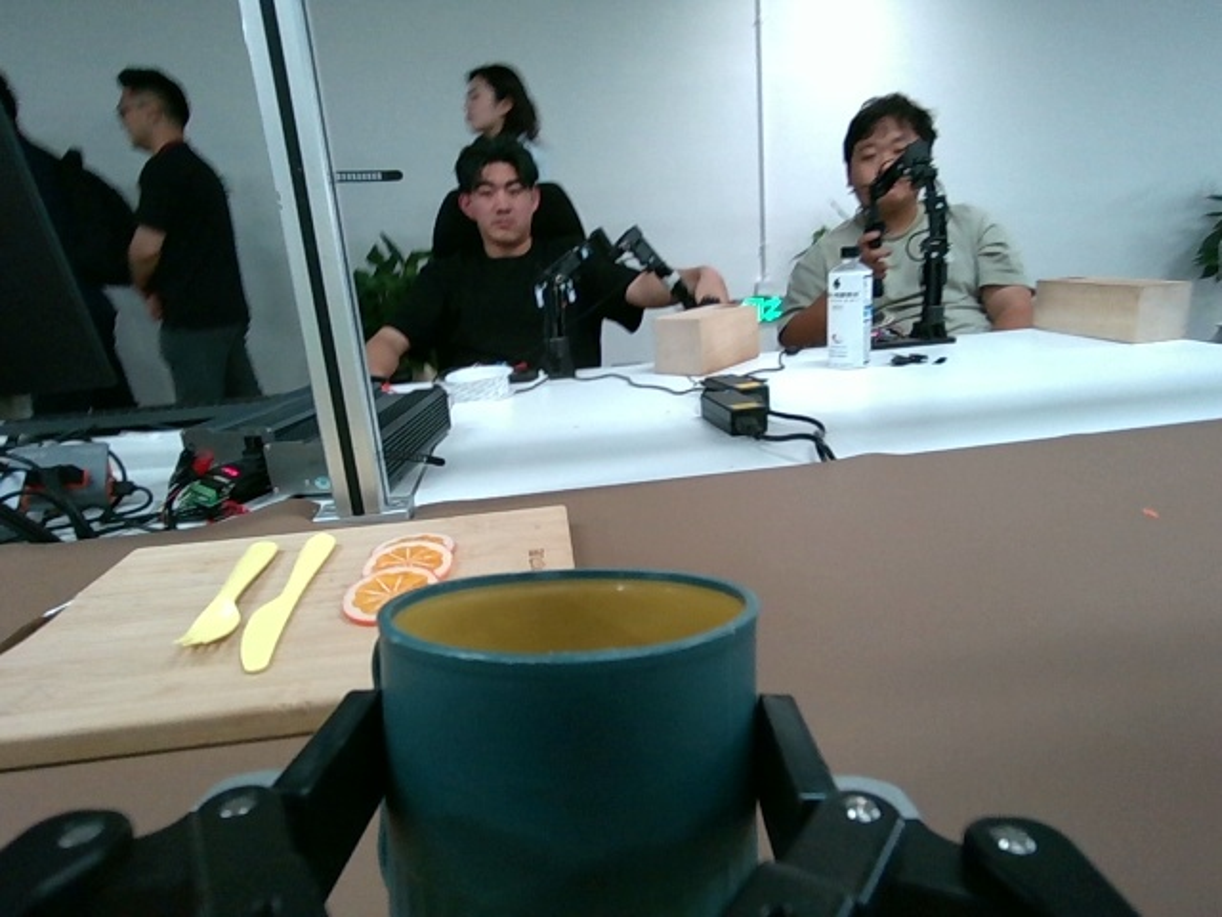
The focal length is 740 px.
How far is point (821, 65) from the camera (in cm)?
276.9
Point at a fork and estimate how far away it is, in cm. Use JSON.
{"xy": [218, 619], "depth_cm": 42.2}
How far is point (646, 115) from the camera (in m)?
2.858
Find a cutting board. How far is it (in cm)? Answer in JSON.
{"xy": [100, 686], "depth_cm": 37.3}
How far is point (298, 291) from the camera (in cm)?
56.1
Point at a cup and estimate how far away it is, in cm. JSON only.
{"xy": [569, 707], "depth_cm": 11.7}
